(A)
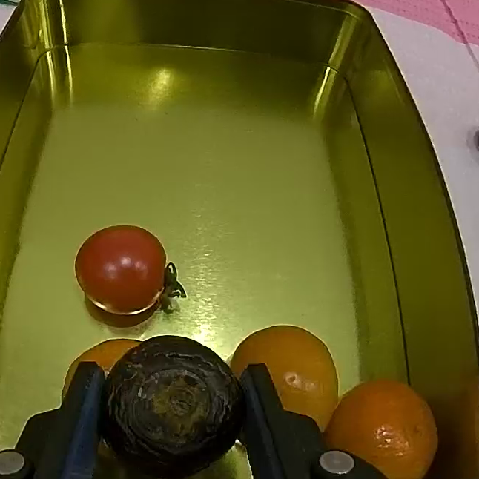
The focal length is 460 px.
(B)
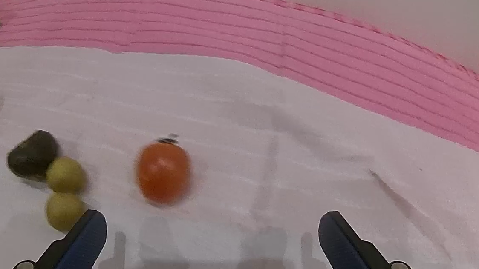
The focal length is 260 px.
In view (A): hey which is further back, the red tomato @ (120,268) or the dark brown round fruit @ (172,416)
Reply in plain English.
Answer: Between the dark brown round fruit @ (172,416) and the red tomato @ (120,268), the one that lies farther from the camera is the red tomato.
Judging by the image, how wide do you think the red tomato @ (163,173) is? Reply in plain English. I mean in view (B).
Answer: The estimated width of the red tomato @ (163,173) is 1.2 inches.
